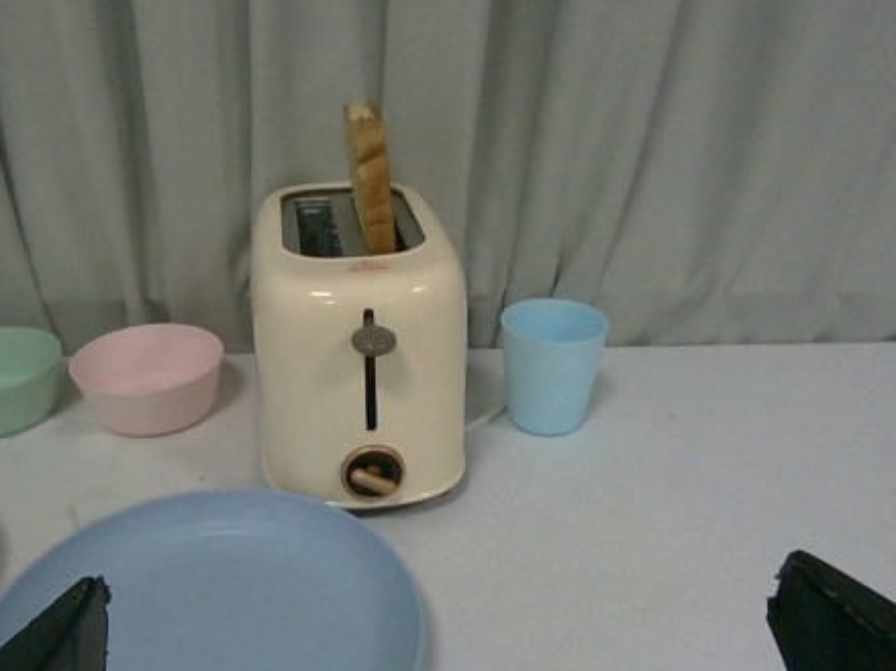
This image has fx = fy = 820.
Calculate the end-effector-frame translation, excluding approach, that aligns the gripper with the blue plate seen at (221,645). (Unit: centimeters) 7.3 centimetres to the left / 25.9 centimetres down.
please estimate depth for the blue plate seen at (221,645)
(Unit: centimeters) Roughly 43.1 centimetres.
